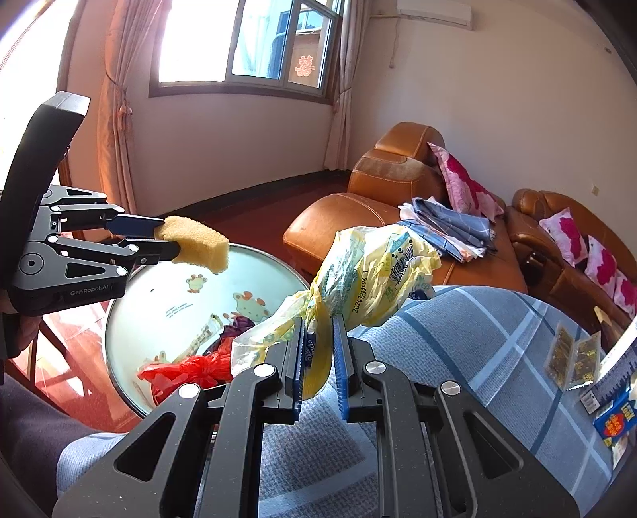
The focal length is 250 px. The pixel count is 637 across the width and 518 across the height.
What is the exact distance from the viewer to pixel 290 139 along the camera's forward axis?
196.9cm

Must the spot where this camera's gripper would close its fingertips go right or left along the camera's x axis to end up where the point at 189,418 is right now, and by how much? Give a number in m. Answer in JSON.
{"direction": "left", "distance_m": 0.036}

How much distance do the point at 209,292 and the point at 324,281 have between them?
0.238m

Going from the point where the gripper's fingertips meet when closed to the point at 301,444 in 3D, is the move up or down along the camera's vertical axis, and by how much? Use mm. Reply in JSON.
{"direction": "down", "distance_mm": 69}

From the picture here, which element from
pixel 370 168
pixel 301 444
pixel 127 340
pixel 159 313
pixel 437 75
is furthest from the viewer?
pixel 437 75

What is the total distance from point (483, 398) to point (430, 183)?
1217 millimetres

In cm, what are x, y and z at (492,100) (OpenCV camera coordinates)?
(170.2, -155.0, 150.5)

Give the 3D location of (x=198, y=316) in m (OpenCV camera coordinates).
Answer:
(-0.167, 0.079, 0.318)

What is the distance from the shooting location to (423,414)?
0.062m

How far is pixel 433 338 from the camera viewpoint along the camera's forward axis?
0.638 ft

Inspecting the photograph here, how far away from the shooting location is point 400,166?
43.25 inches

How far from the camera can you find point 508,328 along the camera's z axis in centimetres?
21.3

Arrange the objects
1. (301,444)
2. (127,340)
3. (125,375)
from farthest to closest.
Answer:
(127,340) → (125,375) → (301,444)

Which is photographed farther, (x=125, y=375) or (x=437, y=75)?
(x=437, y=75)

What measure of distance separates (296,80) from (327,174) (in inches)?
43.09

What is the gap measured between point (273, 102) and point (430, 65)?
166.4cm

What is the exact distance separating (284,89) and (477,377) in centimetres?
211.7

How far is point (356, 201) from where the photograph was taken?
104.2 cm

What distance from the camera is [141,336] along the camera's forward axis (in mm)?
232

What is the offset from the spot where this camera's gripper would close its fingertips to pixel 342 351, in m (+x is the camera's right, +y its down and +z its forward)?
(0.009, -0.003, -0.041)

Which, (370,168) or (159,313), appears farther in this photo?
(370,168)

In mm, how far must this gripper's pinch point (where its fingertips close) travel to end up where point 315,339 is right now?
17

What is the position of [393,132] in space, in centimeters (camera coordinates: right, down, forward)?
(48.5, -79.2, 131.4)

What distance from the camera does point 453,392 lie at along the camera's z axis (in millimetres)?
60

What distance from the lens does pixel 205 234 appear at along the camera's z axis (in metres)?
0.177

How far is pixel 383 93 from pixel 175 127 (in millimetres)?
2084
